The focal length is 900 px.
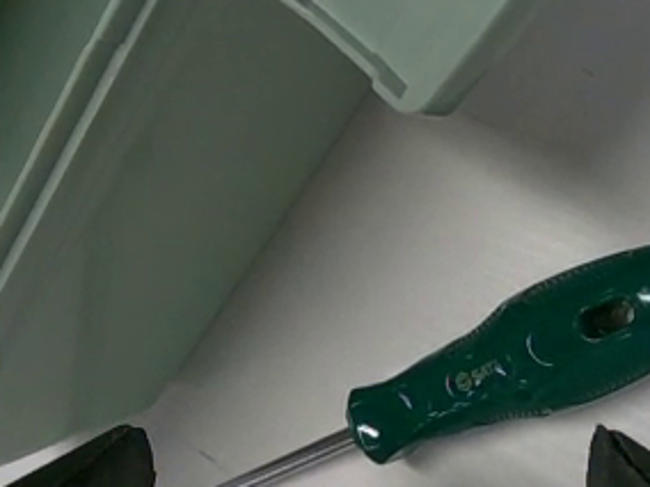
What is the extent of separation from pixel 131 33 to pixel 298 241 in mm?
120

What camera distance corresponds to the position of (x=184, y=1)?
16.0 cm

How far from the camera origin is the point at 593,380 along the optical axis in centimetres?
19.5

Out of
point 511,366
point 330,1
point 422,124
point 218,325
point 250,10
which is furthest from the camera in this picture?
point 218,325

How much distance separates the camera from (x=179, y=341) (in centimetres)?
27.0

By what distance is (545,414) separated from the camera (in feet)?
0.686

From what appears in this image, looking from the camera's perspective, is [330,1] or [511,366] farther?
[511,366]

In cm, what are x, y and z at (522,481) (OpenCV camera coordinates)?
(5.3, 6.3, 23.0)

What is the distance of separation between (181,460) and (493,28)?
0.681 feet

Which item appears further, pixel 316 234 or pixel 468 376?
pixel 316 234

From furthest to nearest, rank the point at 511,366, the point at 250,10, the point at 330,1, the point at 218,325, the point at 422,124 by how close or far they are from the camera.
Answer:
the point at 218,325
the point at 422,124
the point at 511,366
the point at 250,10
the point at 330,1

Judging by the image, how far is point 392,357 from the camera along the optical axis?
0.828 feet

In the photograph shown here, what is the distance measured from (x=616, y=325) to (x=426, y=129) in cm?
8.1

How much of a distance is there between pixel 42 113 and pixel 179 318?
0.108 m

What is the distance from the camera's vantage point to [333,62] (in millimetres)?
221

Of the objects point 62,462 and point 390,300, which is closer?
point 62,462

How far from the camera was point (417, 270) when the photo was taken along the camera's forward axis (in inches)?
9.76

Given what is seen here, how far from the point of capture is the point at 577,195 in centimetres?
22.3

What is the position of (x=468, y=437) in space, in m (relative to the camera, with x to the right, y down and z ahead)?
(0.039, 0.053, 0.239)

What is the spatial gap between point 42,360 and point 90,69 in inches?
3.25

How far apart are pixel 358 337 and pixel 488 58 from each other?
0.448ft

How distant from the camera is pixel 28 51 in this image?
327 millimetres

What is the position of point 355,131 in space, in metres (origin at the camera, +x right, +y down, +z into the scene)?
(0.009, -0.031, 0.258)
